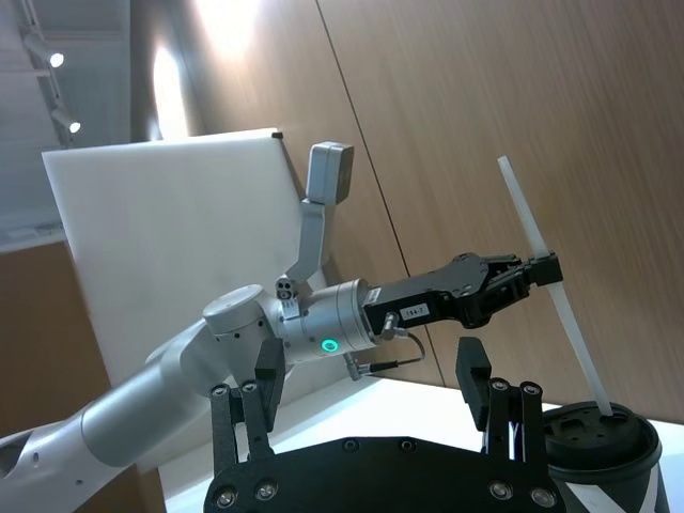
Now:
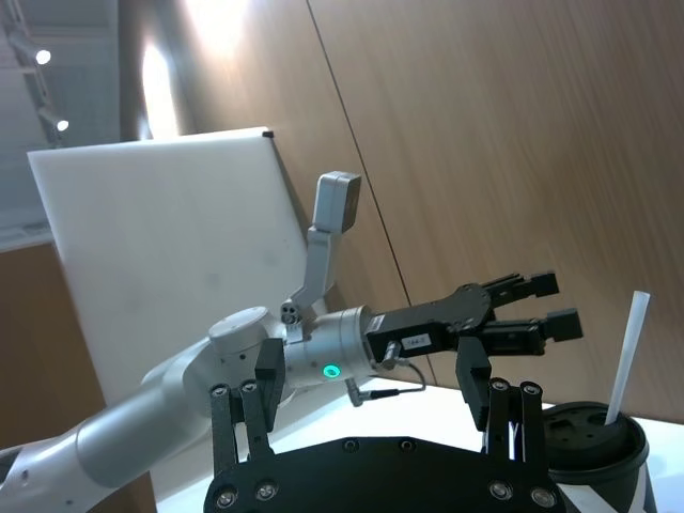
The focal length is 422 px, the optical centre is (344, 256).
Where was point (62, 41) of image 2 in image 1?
[75, 44]
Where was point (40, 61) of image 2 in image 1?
[53, 64]
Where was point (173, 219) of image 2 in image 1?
[183, 219]
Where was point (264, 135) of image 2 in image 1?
[273, 135]
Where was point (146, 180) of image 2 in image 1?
[157, 180]
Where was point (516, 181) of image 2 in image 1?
[526, 181]
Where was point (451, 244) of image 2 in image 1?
[460, 244]
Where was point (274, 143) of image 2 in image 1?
[283, 144]
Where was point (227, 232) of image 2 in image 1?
[236, 232]
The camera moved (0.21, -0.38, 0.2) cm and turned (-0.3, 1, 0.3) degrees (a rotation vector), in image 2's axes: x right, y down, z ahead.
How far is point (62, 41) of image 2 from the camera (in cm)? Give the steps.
Same point in image 1: (75, 44)
Lens distortion: small
Without the rotation = (75, 44) rotated by (0.3, -1, -0.3) degrees = (63, 40)
Disparity in x = 63 - 62 = 1 px, too small to triangulate
Estimated depth ≈ 285.6 cm
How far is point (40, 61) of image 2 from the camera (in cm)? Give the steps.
Same point in image 1: (53, 64)
Lens distortion: small
Without the rotation = (53, 64) rotated by (0.3, -1, -0.3) degrees = (40, 60)
Disparity in y = 60 - 61 = -1 px, too small to triangulate
Estimated depth ≈ 289.6 cm
